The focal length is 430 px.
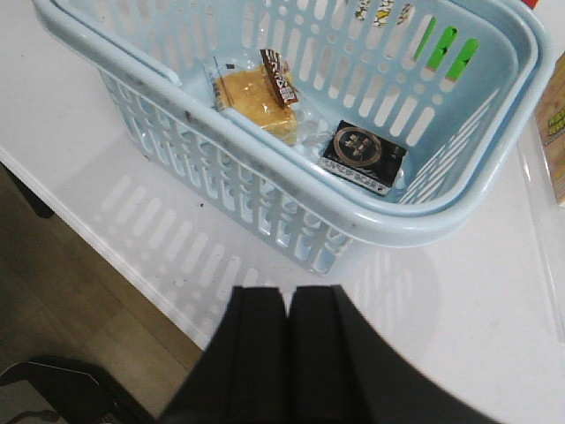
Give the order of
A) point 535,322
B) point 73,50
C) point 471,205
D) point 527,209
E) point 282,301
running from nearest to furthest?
point 282,301, point 471,205, point 73,50, point 535,322, point 527,209

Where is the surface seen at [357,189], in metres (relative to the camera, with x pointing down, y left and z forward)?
(-0.012, -0.077, 0.433)

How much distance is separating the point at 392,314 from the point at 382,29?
0.248 m

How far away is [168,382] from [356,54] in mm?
961

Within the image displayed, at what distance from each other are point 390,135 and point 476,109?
0.370 ft

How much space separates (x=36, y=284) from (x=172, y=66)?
97.2 centimetres

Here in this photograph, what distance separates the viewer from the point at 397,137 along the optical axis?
443mm

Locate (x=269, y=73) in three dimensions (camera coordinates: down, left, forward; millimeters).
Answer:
(-121, 10, 413)

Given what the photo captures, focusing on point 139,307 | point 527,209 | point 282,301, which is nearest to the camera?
point 282,301

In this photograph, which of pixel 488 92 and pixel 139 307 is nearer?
pixel 488 92

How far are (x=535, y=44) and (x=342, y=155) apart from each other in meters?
0.178

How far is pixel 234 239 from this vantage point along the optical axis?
40.4cm

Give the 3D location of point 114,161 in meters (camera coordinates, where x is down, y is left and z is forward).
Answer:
(-0.040, 0.163, 0.429)

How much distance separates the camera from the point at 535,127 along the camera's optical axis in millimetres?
501

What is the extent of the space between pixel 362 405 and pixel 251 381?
0.020 m

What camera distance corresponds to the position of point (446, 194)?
228mm

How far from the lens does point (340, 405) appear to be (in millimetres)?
74

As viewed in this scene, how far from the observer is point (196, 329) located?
14.35 inches

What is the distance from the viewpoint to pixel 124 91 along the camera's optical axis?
328mm

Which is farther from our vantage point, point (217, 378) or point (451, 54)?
point (451, 54)

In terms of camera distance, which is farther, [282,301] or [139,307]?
[139,307]

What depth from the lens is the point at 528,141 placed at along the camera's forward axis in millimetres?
495

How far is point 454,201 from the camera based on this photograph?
0.226 m
